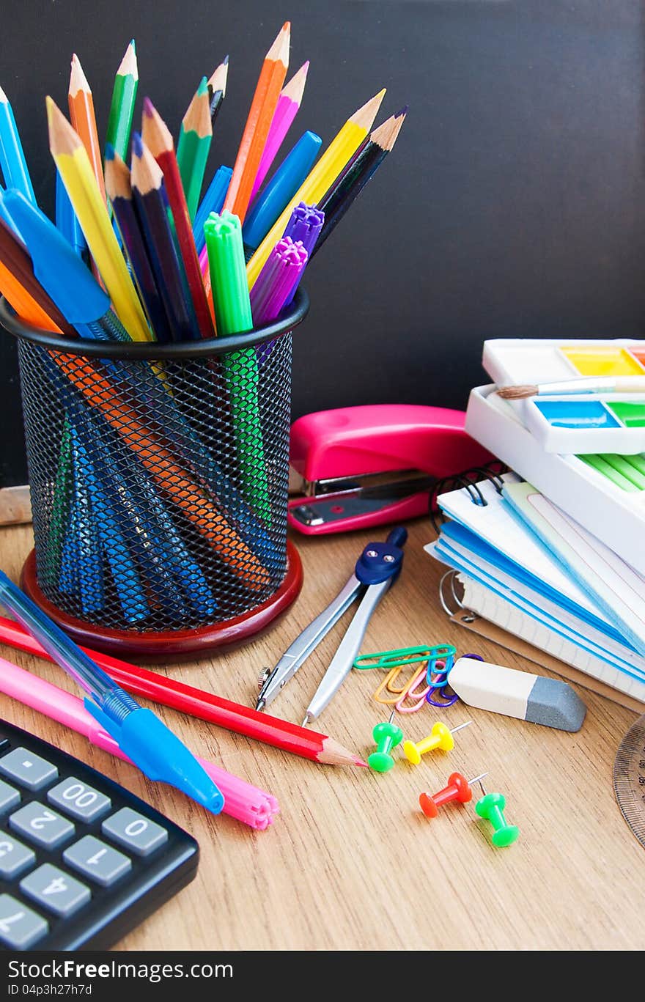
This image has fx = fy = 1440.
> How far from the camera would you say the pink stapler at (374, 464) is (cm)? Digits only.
63.8
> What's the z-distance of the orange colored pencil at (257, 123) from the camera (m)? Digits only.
0.522
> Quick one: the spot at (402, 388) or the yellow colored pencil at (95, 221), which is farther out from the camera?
spot at (402, 388)
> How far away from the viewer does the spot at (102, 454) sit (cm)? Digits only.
51.3
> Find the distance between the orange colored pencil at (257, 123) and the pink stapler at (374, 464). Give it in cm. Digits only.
17.3
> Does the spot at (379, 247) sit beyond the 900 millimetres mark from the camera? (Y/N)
N
